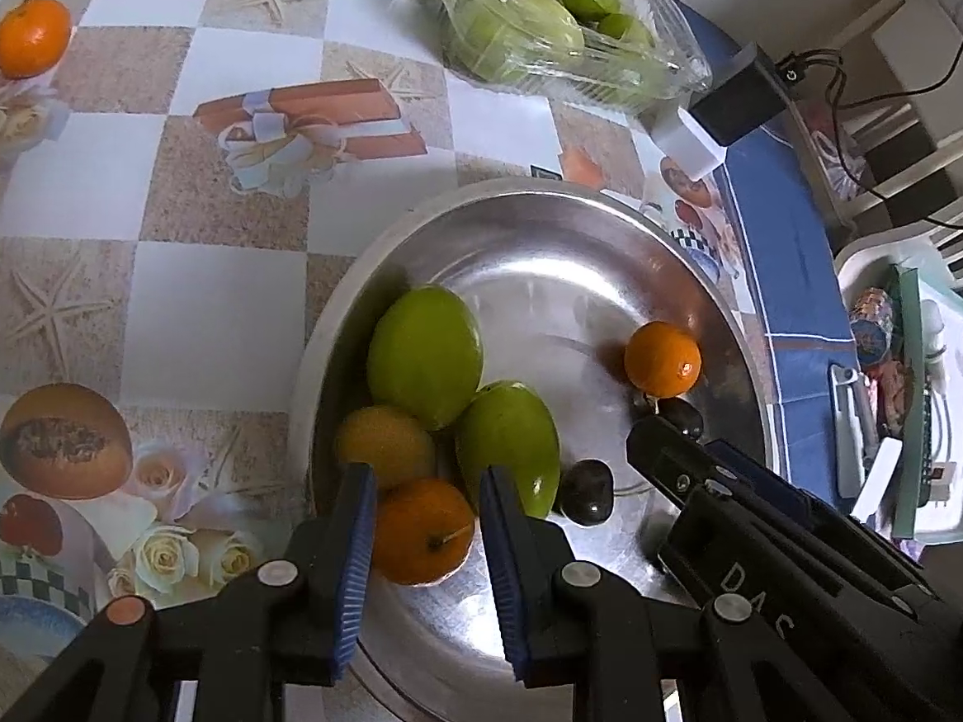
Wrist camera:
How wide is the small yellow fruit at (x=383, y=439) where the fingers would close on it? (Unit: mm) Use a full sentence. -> A gripper closing on the small yellow fruit at (x=383, y=439) needs an opening of about 30 mm.
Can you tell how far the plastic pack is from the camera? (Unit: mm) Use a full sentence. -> The plastic pack lies at roughly 220 mm from the camera.
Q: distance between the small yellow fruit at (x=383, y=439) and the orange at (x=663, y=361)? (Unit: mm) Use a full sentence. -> The distance from the small yellow fruit at (x=383, y=439) to the orange at (x=663, y=361) is 131 mm.
